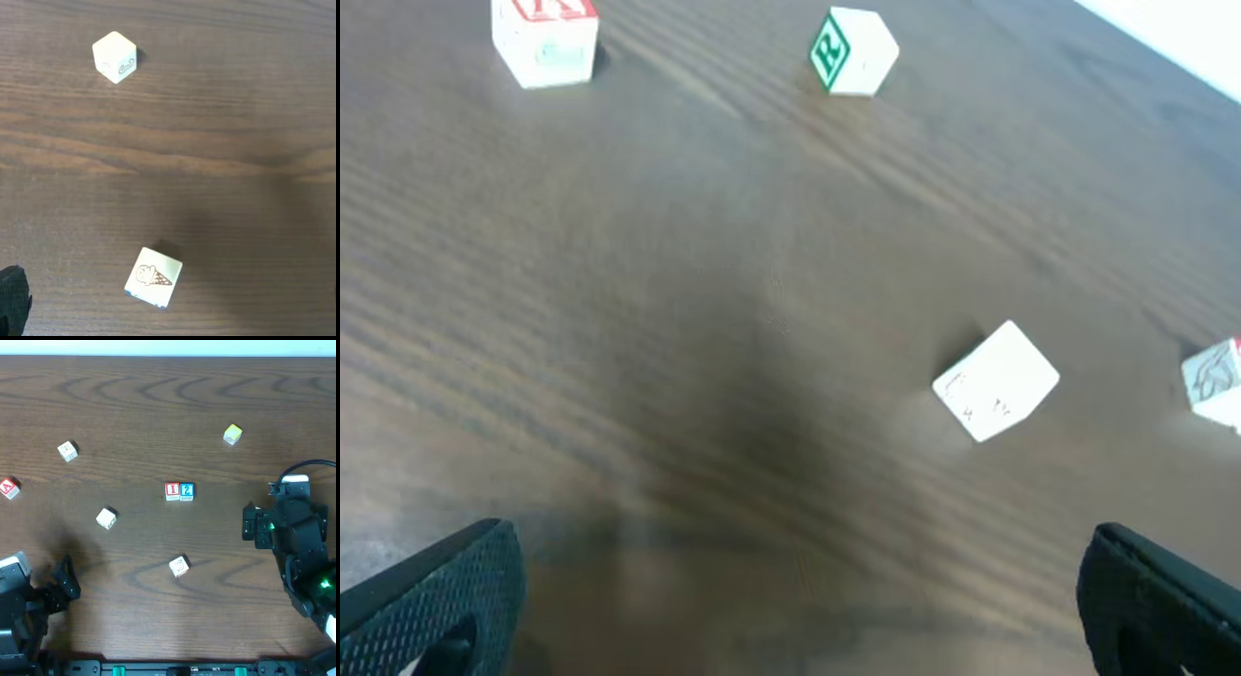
Straight-line range from the fingertips to the ice-cream-picture cube at (152, 278): 0.120 meters.
